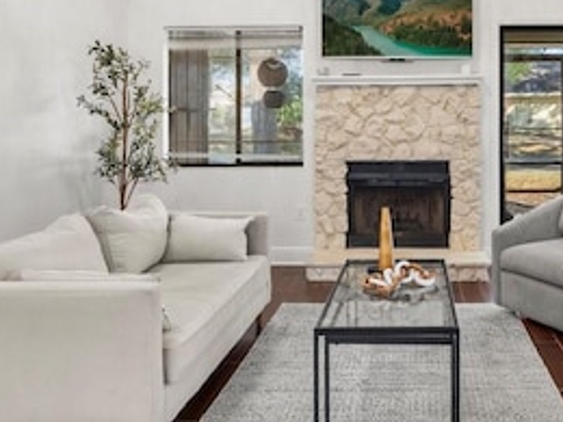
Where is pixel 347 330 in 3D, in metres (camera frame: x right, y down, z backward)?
(0.27, 0.46, -2.75)

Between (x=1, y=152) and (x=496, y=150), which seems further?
(x=496, y=150)

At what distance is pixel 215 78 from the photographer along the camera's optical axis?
21.3 feet

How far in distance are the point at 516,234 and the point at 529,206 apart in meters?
2.03

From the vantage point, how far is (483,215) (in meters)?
6.00

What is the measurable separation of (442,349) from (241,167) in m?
3.15

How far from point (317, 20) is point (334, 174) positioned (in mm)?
1388

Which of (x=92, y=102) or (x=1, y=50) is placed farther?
(x=92, y=102)

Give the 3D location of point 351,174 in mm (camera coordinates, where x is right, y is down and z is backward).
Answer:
(640, -331, -6113)

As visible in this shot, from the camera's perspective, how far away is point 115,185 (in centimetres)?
625

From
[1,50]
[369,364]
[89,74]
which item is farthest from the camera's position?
[89,74]

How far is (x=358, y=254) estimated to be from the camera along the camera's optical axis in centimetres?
599

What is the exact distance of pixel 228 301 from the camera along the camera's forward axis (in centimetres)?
344

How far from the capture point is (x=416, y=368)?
3508mm

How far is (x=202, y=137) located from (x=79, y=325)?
13.4 feet

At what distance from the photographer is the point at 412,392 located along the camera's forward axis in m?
3.22

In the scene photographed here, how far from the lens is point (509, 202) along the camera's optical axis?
20.3 feet

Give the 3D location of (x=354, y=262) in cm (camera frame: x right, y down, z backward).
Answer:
(42, 28, -388)

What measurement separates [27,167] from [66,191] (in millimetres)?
554

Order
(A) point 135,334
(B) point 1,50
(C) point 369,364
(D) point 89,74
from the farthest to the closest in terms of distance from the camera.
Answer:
(D) point 89,74 → (B) point 1,50 → (C) point 369,364 → (A) point 135,334

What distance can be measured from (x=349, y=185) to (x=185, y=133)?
5.34 feet

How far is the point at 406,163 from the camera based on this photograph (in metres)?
6.01
